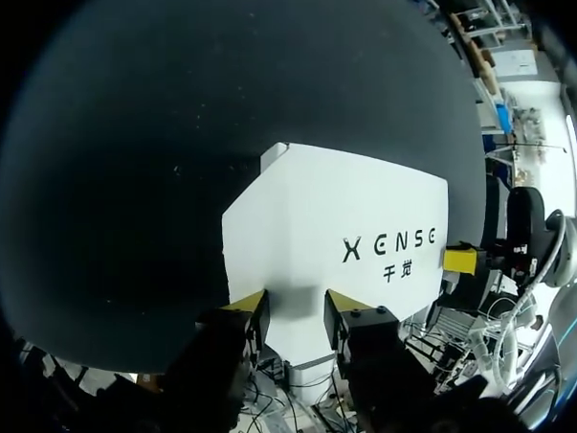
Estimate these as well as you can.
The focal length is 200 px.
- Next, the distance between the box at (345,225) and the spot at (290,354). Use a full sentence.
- As the crow flies, the box at (345,225) to the spot at (290,354) is 9.4 cm.
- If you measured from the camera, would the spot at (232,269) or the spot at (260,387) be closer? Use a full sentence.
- Between the spot at (232,269) and the spot at (260,387), the lens is nearest to the spot at (232,269).
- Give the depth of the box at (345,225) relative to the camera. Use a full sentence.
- The box at (345,225) appears at a camera distance of 12.0 cm.
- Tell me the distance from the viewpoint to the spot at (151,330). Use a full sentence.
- The spot at (151,330) is at a depth of 11.1 cm.
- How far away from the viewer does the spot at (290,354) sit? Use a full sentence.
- Measured from the camera, the spot at (290,354) is 11.2 cm away.
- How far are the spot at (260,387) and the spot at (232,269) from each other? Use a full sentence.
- A straight line from the spot at (260,387) to the spot at (232,269) would be 100.8 cm long.
